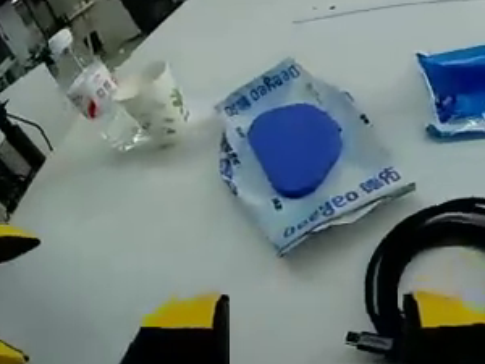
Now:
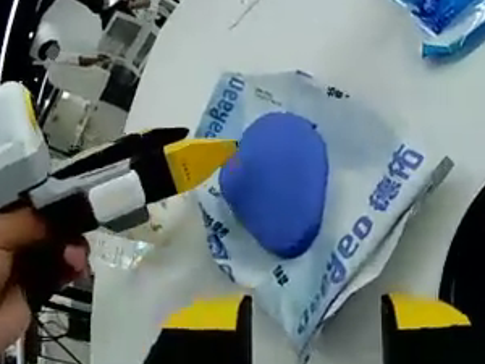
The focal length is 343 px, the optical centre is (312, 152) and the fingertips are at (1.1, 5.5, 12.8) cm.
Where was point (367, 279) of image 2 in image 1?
[344, 221]
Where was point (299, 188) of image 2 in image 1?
[311, 160]
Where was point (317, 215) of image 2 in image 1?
[319, 180]
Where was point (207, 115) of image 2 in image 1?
[261, 79]
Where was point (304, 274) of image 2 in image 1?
[295, 209]
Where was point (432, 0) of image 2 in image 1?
[449, 101]
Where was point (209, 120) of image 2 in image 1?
[260, 83]
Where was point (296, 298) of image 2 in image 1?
[284, 221]
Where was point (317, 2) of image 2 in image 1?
[375, 52]
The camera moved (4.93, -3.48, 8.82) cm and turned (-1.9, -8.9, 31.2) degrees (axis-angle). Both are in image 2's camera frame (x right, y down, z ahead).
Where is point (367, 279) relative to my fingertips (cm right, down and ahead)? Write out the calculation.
In image 1: (344, 221)
Lens distortion: small
Without the rotation = (344, 221) rotated by (1.9, 8.9, -31.2) degrees = (425, 170)
Shift in y = 170 − 279 = -109 px
Pixels from centre = 170 − 152 = 18 px
Depth = (focal length × move down − pixels from centre × move ahead) ÷ shift = (343 × (-3.48) − 18 × 8.82) ÷ (-109) = (-1193.64 − 158.76) ÷ (-109) = -1352.4 ÷ (-109) = 12.4 cm
Right of the camera ≈ 2.1 cm
Down from the camera ≈ 4.9 cm
Offset = (right, down, depth) − fingertips = (2.1, 4.9, 12.4) − (1.1, 5.5, 12.8) = (1.0, -0.6, -0.4) cm
Would the fingertips close on that exact spot? yes
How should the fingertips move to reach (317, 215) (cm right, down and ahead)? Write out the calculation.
In image 1: (319, 180)
Lens distortion: small
Without the rotation = (319, 180) rotated by (1.9, 8.9, -31.2) degrees = (381, 147)
Shift in y = 147 − 215 = -68 px
Pixels from centre = 147 − 152 = -5 px
Depth = (focal length × move down − pixels from centre × move ahead) ÷ shift = (343 × (-3.48) − (-5) × 8.82) ÷ (-68) = (-1193.64 − (-44.1)) ÷ (-68) = -1149.54 ÷ (-68) = 16.9 cm
Right of the camera = (x − centre x) × depth ÷ focal length = (317 − 312) × 16.9 ÷ 343 = 0.2 cm
Down from the camera = (y − centre y) × depth ÷ focal length = (215 − 152) × 16.9 ÷ 343 = 3.1 cm
Offset = (right, down, depth) − fingertips = (0.2, 3.1, 16.9) − (1.1, 5.5, 12.8) = (-0.9, -2.4, 4.1) cm
Would the fingertips close on that exact spot? no
